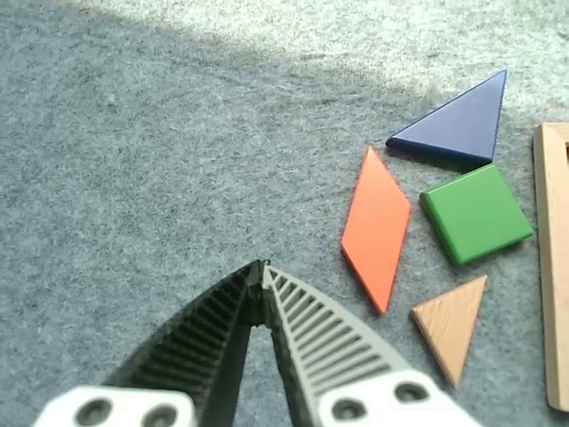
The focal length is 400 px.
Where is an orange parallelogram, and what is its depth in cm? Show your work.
Position in the image: (375, 228)
Endpoints: (345, 222), (403, 237)
Size in the image = √((403 − 345)² + (237 − 222)²) = 60 px
Actual size ≈ 2.6 cm
Depth = focal length × actual size ÷ size in the image = 400 × 2.6 ÷ 60 = 17.3 cm
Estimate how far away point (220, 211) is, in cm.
19.3
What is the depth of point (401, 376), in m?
0.078
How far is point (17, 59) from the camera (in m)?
0.223
